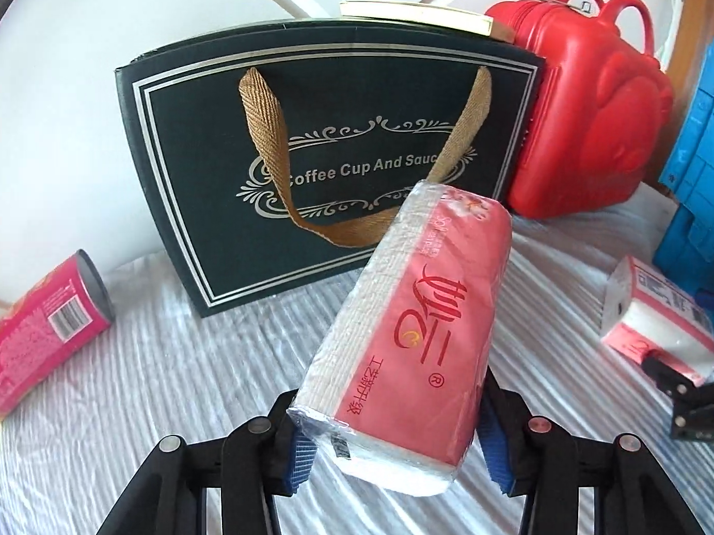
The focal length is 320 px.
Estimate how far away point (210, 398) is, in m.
0.166
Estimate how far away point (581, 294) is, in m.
0.269
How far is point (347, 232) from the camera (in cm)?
21.0
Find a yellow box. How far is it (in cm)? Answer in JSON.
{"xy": [417, 15], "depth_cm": 14.1}
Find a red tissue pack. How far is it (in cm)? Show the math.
Position in the image: (433, 320)
Endpoints: (341, 307), (487, 362)
Span in the image = √((487 - 341)² + (362 - 307)²) = 156 px
Physical span ≈ 4.6 cm
Distance = focal length × physical span / span in the image = 320 × 4.6 / 156 = 9.4 cm
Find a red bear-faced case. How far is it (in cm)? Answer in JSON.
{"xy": [587, 109], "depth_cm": 21.4}
